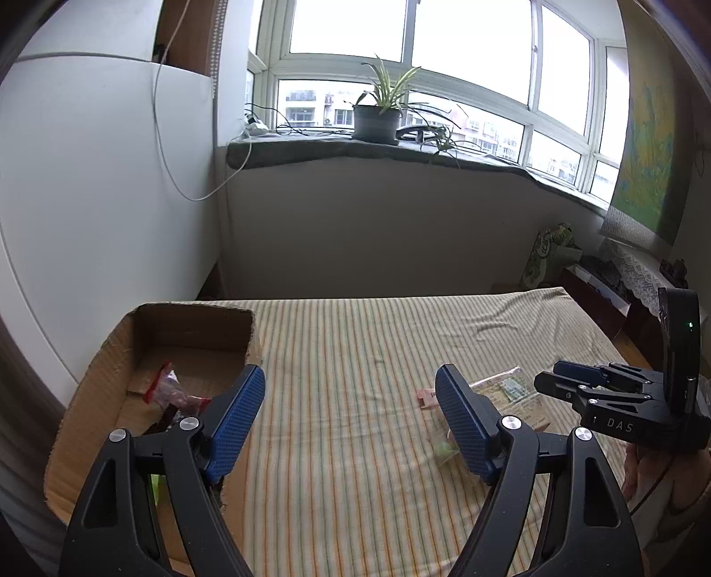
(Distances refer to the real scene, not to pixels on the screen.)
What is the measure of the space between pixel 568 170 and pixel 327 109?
180.0cm

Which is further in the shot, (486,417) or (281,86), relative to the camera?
(281,86)

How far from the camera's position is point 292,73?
101.1 cm

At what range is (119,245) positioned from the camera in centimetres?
27.9

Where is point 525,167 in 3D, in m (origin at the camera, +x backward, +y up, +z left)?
(-1.377, 0.835, -1.140)

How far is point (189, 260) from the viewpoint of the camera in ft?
1.749

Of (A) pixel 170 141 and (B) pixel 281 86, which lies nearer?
(A) pixel 170 141

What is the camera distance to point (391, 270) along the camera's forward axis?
856 mm

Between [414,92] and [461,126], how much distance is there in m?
0.342

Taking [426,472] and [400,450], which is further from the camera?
[400,450]

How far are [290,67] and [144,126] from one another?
112.7 cm

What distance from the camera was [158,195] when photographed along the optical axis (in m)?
0.369

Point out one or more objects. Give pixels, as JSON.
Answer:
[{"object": "cardboard box", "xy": [111, 355]}]

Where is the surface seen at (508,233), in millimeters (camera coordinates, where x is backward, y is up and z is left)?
(-835, 219, -557)

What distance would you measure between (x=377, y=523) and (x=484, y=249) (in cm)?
89.2

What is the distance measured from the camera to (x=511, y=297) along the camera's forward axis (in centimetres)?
43.9

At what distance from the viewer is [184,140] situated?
0.419m

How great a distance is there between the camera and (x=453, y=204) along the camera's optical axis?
749 mm
